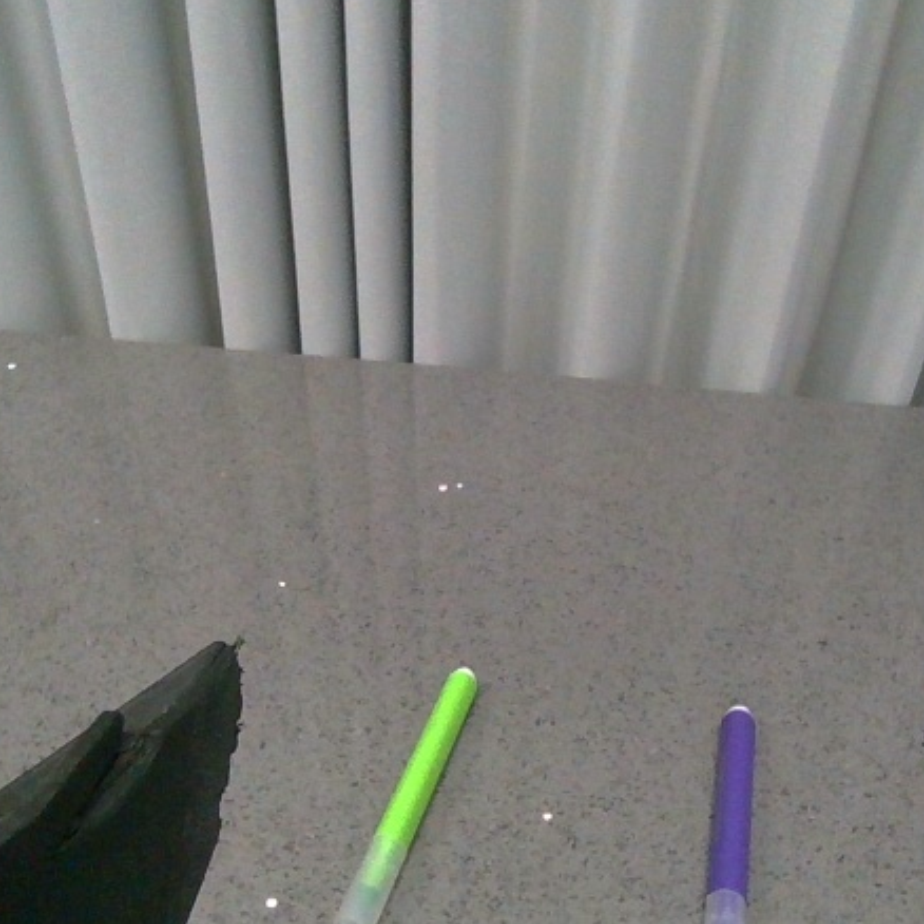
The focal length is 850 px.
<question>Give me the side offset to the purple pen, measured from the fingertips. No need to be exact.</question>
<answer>right: 8 cm</answer>
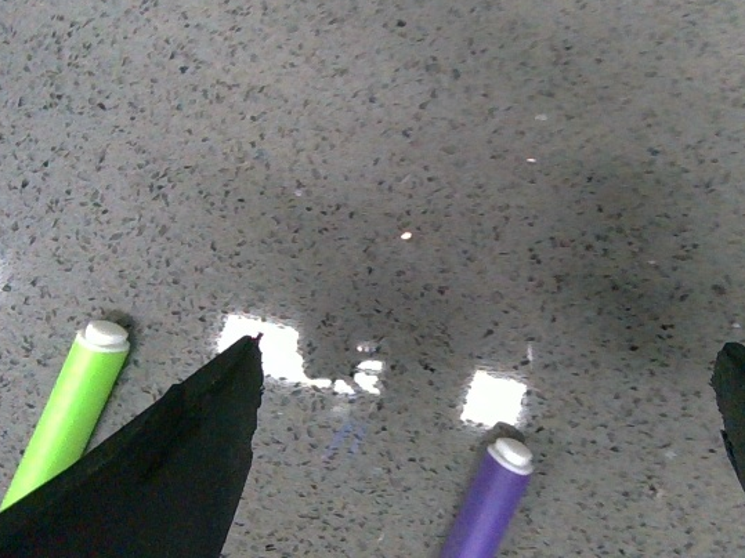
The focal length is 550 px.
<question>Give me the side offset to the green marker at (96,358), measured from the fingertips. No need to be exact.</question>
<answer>left: 11 cm</answer>
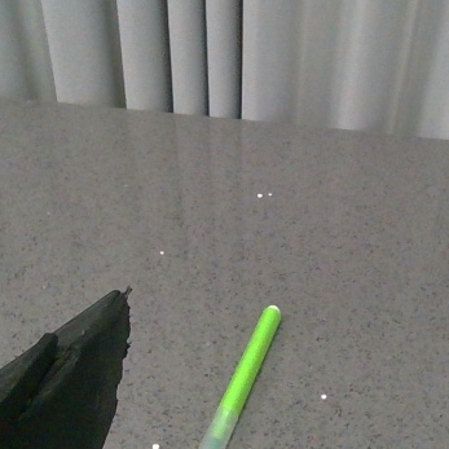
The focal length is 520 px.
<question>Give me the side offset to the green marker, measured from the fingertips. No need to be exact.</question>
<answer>left: 5 cm</answer>
